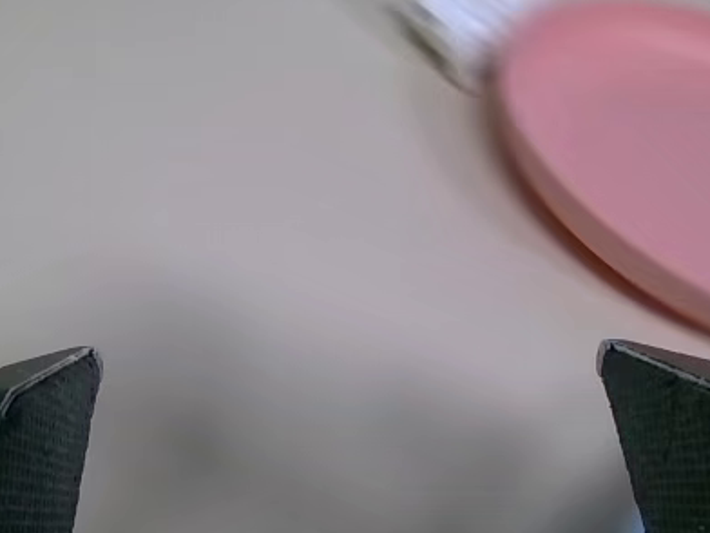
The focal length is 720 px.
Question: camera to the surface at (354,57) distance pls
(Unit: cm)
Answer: Around 30.5 centimeters.

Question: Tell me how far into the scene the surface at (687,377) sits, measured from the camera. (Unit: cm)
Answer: Estimated at 8.5 centimeters.

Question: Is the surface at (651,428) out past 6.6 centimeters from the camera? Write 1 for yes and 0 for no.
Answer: 1

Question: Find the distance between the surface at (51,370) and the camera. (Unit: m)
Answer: The surface at (51,370) sits about 0.083 meters away.

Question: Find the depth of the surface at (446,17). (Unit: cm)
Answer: Around 29.5 centimeters.

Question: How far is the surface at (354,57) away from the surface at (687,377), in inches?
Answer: approx 9.6 inches

